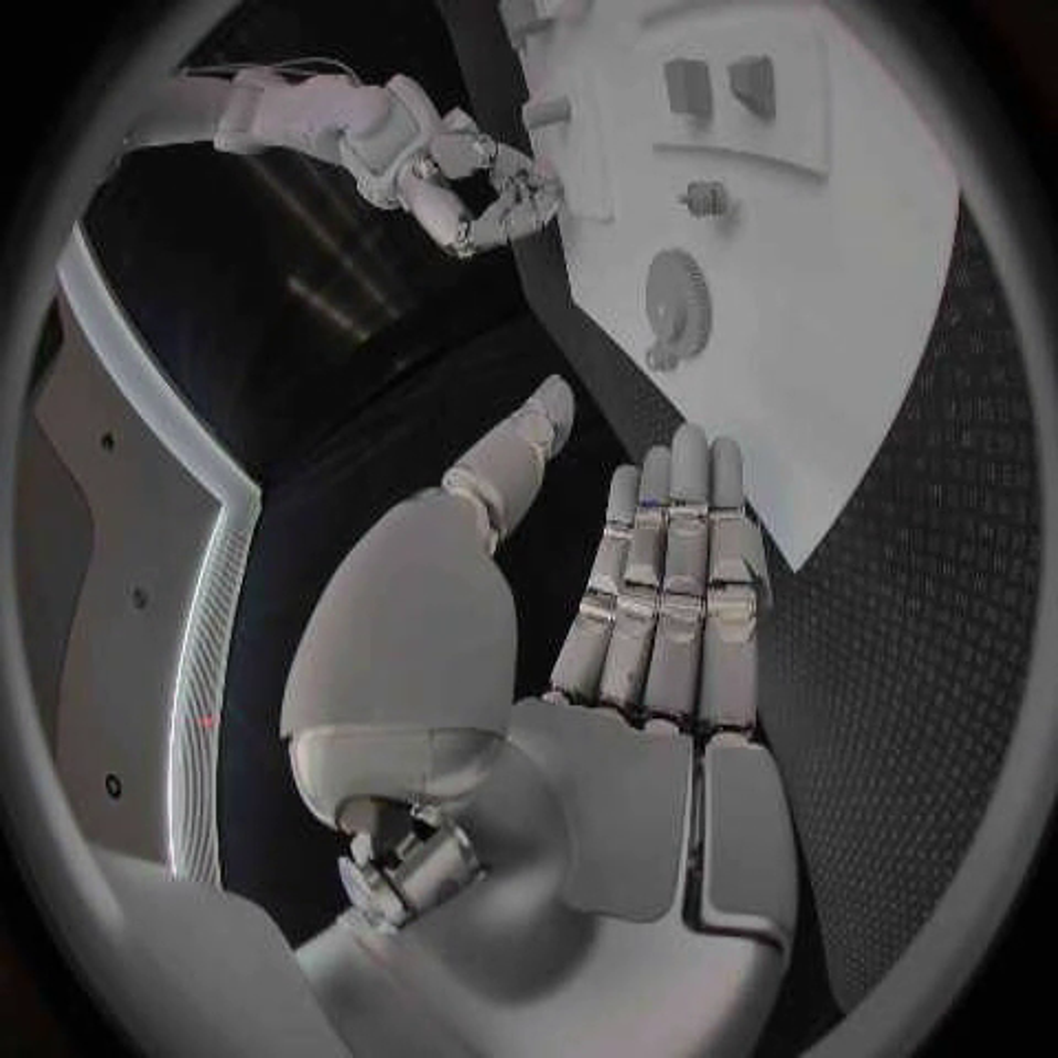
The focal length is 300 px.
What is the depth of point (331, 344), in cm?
104.7
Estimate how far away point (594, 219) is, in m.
0.217
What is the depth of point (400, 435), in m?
1.183
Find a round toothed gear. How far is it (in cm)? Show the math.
Pixel: (677, 296)
Edge pixels: (678, 250), (678, 360)
Apparent size = 360 - 250 = 110 px
Real size ~ 6.1 cm
Depth = focal length * real size / apparent size = 300 * 6.1 / 110 = 16.6 cm
